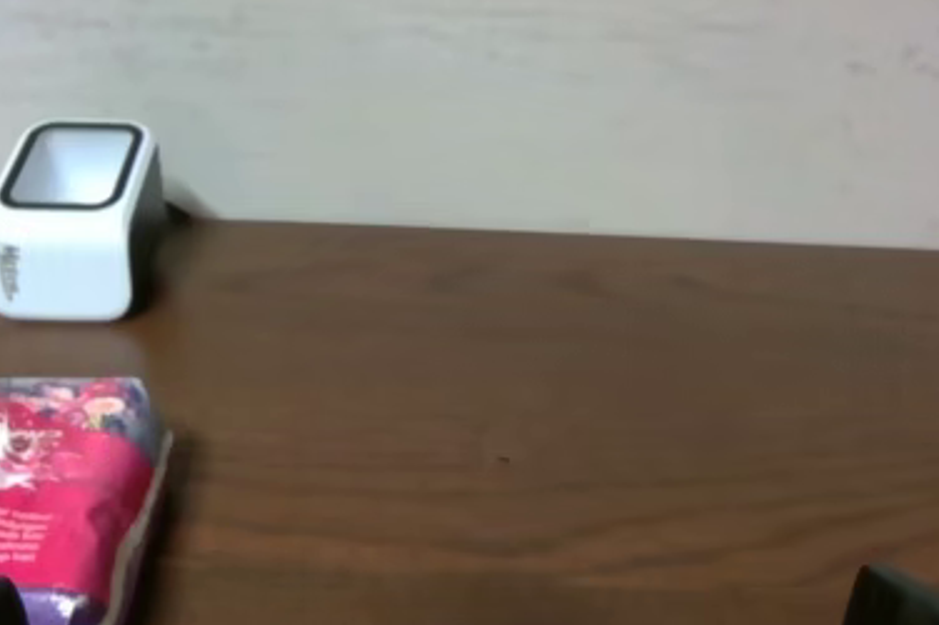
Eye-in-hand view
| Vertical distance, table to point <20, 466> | 6.2 cm. |
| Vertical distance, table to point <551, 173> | 4.8 cm. |
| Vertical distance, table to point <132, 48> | 12.5 cm. |
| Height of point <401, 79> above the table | 11.0 cm. |
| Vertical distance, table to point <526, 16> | 15.4 cm. |
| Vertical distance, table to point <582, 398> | 0.0 cm. |
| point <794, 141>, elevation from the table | 7.7 cm. |
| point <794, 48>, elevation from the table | 14.1 cm. |
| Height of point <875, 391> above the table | 0.0 cm. |
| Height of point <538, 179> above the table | 4.3 cm. |
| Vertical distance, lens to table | 24.2 cm. |
